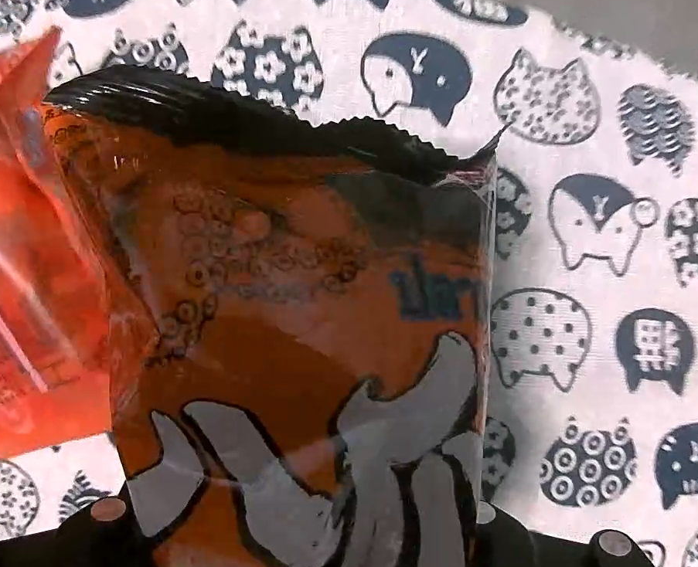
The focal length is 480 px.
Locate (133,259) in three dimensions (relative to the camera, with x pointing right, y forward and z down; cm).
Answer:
(-3.4, 7.0, -0.4)

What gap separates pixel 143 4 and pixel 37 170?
8.7 cm

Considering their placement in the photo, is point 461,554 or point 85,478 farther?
point 85,478

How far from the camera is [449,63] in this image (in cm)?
16.0

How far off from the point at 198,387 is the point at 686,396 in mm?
182

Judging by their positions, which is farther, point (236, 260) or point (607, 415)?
point (607, 415)

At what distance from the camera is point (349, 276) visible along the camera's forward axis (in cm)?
7.3

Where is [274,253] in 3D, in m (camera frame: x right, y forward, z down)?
(-0.011, 0.072, -0.005)

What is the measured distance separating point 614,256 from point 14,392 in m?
0.22

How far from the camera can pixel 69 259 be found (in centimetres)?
12.0

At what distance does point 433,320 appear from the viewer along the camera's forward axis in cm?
7.4

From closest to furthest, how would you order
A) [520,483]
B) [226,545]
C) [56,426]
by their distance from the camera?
[226,545] → [56,426] → [520,483]

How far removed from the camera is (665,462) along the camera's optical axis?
0.15m

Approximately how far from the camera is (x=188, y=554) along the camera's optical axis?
63mm

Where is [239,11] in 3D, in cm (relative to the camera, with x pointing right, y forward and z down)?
(-3.8, 15.5, -10.2)

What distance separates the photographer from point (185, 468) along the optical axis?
0.07 meters

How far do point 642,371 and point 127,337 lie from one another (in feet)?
0.57

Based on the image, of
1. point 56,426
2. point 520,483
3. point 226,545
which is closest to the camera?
point 226,545

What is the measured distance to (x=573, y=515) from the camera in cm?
15.0

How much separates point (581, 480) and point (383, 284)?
5.35 inches

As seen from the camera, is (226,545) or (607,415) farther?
(607,415)

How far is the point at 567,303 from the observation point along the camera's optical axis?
16.1 cm

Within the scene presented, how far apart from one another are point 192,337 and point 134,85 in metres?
0.05
